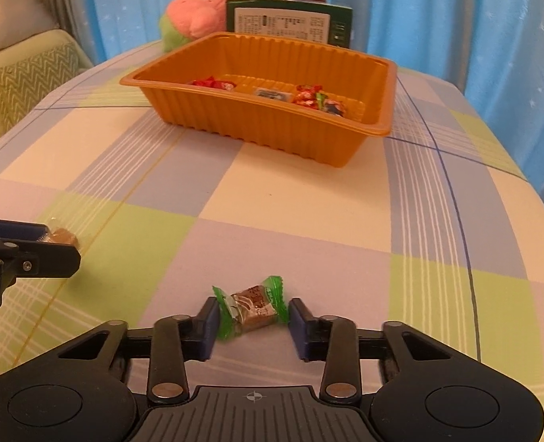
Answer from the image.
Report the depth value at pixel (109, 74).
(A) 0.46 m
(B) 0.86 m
A
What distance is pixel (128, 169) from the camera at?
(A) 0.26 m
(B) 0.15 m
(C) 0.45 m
A
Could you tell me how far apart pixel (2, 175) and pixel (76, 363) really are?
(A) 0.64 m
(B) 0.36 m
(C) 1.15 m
B
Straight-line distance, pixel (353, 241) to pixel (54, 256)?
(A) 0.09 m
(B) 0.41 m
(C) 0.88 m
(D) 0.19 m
D
